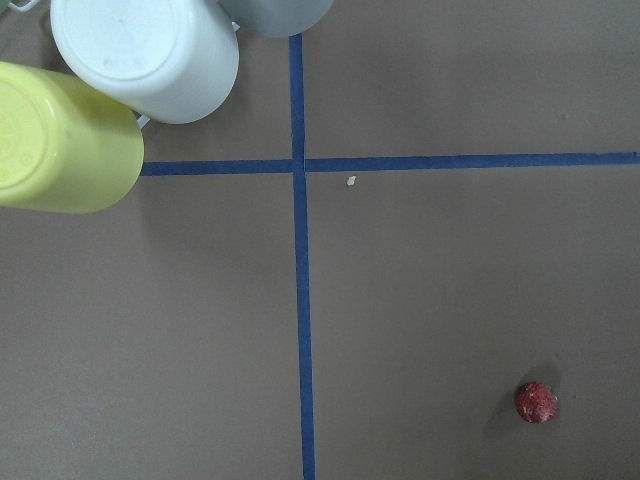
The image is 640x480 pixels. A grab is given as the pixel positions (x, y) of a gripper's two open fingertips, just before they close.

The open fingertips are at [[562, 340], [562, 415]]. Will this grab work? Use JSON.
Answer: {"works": false, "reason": "misses"}

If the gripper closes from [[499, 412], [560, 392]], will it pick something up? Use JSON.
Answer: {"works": true}

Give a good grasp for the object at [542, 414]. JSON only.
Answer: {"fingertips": [[516, 357], [539, 433]]}

